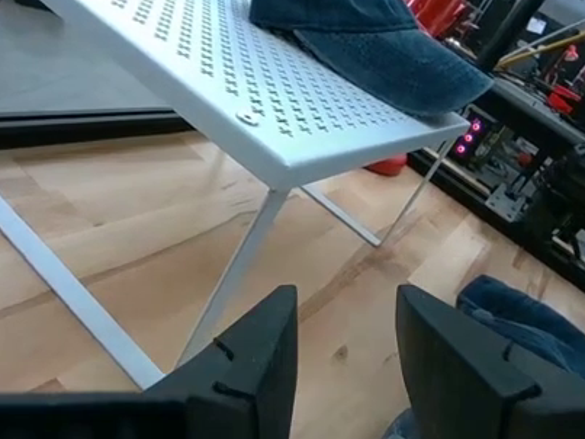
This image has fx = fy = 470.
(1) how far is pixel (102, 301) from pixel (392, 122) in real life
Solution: 20.2 centimeters
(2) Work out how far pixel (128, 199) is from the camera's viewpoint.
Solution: 36.7 centimeters
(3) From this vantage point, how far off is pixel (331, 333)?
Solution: 34.3 centimeters
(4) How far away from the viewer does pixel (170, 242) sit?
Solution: 34.8 centimeters
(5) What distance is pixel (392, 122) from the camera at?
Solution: 28.1 centimeters
